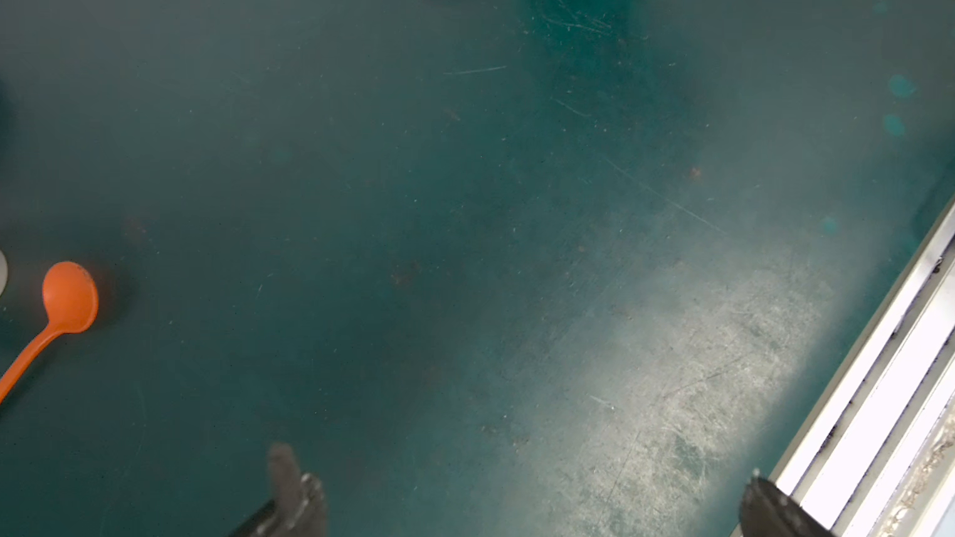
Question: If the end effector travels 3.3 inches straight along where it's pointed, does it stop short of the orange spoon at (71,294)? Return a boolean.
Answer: true

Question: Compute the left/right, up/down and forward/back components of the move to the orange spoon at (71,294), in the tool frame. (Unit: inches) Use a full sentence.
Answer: The TCP reaches the orange spoon at (71,294) after a tool-frame translation of 11.5 inches to the left, 1.9 inches down and 6.5 inches forward.

